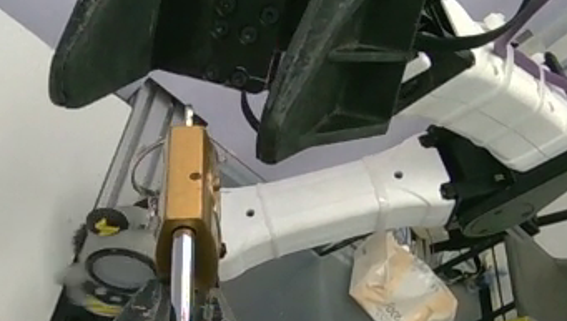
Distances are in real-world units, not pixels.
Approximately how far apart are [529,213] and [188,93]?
0.435 m

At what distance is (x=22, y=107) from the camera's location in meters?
0.694

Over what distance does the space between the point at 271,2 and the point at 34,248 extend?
457 millimetres

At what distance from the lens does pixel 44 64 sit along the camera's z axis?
0.748m

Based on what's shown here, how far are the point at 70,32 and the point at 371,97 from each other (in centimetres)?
9.6

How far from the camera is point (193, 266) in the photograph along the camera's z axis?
13.1cm

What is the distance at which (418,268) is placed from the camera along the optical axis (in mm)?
954

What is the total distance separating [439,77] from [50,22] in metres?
0.561

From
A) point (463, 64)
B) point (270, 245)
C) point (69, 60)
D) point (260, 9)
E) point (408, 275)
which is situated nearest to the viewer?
point (69, 60)

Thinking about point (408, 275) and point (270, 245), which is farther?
point (408, 275)

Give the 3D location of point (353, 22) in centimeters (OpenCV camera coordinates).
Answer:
(1.9, -3.8, 20.6)

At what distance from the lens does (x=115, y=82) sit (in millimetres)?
202

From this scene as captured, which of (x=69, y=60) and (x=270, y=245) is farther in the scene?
(x=270, y=245)

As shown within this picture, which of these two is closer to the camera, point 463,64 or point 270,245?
point 463,64

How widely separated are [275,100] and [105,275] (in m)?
0.454

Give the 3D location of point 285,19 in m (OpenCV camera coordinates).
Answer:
(0.000, -0.044, 0.235)

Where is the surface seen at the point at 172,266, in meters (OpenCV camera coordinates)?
(-0.021, 0.020, 0.132)

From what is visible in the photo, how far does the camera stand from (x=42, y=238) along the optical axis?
0.627m

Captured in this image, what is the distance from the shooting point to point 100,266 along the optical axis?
582 mm

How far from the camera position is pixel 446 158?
0.578m

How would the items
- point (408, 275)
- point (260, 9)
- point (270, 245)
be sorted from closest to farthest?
point (260, 9), point (270, 245), point (408, 275)

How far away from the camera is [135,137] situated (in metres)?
0.789

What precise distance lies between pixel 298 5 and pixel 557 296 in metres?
2.566
